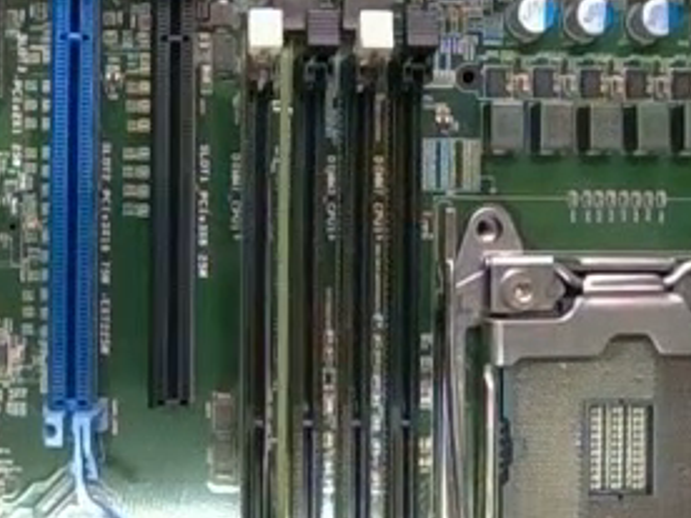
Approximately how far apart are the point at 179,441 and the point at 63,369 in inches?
1.17

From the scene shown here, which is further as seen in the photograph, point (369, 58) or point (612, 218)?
point (612, 218)

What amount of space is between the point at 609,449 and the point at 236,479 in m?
0.080

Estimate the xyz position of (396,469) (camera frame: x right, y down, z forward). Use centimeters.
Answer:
(1.0, 4.4, 21.5)

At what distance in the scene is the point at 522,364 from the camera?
0.216 meters

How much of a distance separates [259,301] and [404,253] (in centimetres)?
3.2

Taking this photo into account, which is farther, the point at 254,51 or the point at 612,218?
the point at 612,218

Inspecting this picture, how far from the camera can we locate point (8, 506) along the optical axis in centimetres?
20.5

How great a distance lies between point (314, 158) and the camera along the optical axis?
20.8 centimetres

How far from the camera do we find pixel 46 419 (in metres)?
0.194

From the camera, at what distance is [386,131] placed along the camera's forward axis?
0.694ft

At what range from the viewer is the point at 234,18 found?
0.674 ft

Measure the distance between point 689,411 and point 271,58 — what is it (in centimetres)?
11.7

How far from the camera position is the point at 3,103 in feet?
0.655

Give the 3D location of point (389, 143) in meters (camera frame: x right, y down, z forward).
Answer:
(0.009, -0.025, 0.212)

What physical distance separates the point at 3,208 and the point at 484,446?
11.3cm

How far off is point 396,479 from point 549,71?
0.305 ft

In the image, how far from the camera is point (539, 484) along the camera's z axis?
219 millimetres

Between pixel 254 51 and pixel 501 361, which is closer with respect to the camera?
pixel 254 51

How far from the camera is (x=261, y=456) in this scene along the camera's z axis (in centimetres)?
21.1

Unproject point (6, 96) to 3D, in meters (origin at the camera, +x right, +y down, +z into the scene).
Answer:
(-0.071, -0.034, 0.200)
